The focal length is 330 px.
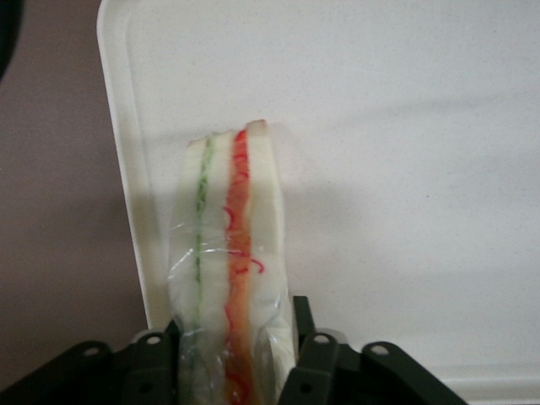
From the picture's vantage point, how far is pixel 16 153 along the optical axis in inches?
8.11

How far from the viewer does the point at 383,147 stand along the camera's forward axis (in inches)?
7.37

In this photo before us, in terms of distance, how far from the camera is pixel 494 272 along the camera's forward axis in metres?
0.195

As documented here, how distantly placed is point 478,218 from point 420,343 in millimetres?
86

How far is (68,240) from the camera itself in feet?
0.701

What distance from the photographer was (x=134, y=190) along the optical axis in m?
0.200

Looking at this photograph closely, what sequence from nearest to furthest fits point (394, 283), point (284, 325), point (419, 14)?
1. point (284, 325)
2. point (419, 14)
3. point (394, 283)

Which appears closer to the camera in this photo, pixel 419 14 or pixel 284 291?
pixel 284 291

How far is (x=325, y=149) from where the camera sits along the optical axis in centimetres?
19.0

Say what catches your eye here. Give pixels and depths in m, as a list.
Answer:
- sandwich (229, 279): 0.136 m

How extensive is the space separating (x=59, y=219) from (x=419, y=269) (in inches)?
9.07

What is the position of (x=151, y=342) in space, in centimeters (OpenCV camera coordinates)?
(-4.2, 4.7, 11.4)

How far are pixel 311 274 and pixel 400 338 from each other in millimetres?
70

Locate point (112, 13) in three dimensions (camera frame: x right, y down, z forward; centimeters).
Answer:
(-8.8, -10.7, 17.9)

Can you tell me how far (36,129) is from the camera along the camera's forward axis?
0.664ft

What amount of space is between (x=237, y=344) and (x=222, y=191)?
2.61 inches

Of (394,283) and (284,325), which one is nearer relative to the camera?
(284,325)

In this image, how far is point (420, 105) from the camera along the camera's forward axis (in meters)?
0.182
